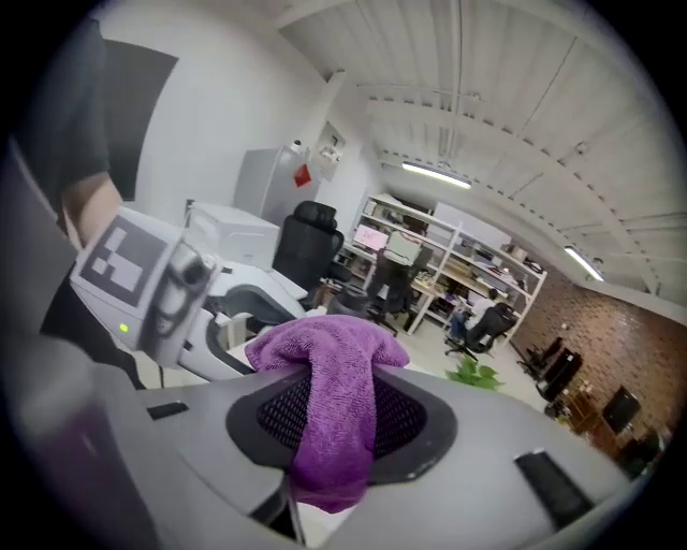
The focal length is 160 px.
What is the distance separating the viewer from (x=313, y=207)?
1126 mm

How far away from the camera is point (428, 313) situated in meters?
3.041

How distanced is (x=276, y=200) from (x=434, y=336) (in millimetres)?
2945

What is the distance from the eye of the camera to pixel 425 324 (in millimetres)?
2797

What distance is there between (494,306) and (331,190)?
265.2 cm

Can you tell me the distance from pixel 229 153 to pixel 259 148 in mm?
292

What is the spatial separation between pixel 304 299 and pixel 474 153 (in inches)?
118.83

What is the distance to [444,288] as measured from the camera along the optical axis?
2970mm

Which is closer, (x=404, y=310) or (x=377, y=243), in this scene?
(x=404, y=310)

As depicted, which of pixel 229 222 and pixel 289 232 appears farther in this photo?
pixel 289 232

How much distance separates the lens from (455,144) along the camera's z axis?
5.637 feet

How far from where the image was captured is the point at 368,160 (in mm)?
2669

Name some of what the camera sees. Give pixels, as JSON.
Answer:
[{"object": "purple cloth", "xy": [326, 366]}]

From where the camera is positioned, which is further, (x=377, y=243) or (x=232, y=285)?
(x=377, y=243)

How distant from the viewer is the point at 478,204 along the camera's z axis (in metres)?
2.623

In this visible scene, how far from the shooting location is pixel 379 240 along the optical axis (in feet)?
9.683

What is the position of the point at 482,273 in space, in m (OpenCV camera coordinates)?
(2.656, -0.100, 2.579)

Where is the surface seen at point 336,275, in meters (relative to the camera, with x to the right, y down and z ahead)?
(-0.111, -0.041, 2.263)
